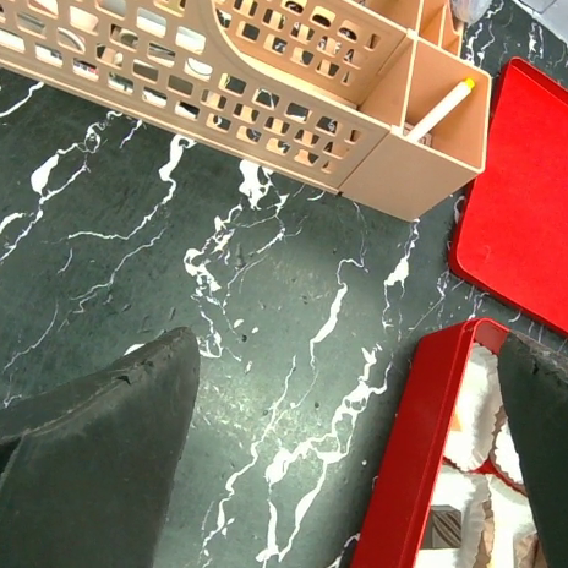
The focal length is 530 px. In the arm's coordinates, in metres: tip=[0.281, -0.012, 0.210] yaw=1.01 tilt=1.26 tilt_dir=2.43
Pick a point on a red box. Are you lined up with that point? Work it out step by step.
Red box: pixel (402, 493)
Going straight down, the gripper lands at: (212, 409)
Offset right in the picture ≈ 0.109 m
Offset up in the picture ≈ -0.047 m
Picture right, in the arm's axes = (cos(yaw), sin(yaw)) = (cos(1.01), sin(1.01)) = (0.532, 0.847)
Picture up, in the arm's axes = (-sin(yaw), cos(yaw)) = (-0.847, 0.532)
Move = offset right × picture right + offset up × picture up = 0.109 × (0.532, 0.847) + (-0.047) × (-0.847, 0.532) = (0.098, 0.067) m
Target = tip + move = (0.281, -0.012) + (0.098, 0.067) = (0.379, 0.055) m
Length of the move = √(0.098² + 0.067²) = 0.119 m
Lined up (within 0.02 m)? 0.119 ≥ 0.02, so no
